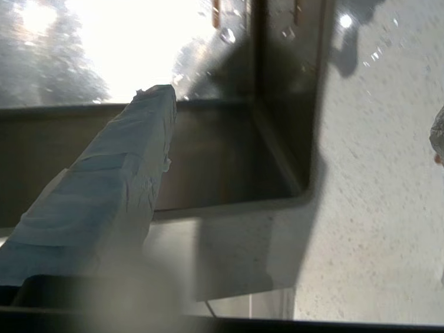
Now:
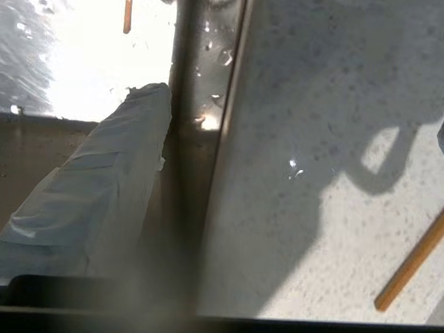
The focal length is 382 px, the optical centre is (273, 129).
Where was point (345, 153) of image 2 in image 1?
[393, 43]
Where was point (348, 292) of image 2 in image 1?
[410, 150]
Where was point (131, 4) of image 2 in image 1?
[217, 5]
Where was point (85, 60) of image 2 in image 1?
[189, 51]
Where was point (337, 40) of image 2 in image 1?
out of view
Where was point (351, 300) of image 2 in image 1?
[414, 156]
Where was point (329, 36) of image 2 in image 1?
out of view
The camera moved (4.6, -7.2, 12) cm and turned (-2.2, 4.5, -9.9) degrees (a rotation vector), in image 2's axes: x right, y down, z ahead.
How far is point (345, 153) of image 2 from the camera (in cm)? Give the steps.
Same point in image 1: (393, 43)
Lens distortion: small
With the camera's turn undone = (393, 43) rotated by (2.2, -4.5, 9.9) degrees = (376, 49)
Shift in y = 49 - 153 = -104 px
Pixels from centre = 49 - 129 = -80 px
Depth = (focal length * move down - pixels from centre * move ahead) / shift = (382 * (-7.2) - (-80) * 12) / (-104) = (-2750.4 - (-960)) / (-104) = -1790.4 / (-104) = 17.2 cm
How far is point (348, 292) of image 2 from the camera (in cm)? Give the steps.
Same point in image 1: (410, 150)
Lens distortion: small
With the camera's turn undone = (410, 150) rotated by (2.2, -4.5, 9.9) degrees = (373, 155)
Shift in y = 155 - 292 = -137 px
Pixels from centre = 155 - 129 = 26 px
Depth = (focal length * move down - pixels from centre * move ahead) / shift = (382 * (-7.2) - 26 * 12) / (-137) = (-2750.4 - 312) / (-137) = -3062.4 / (-137) = 22.4 cm
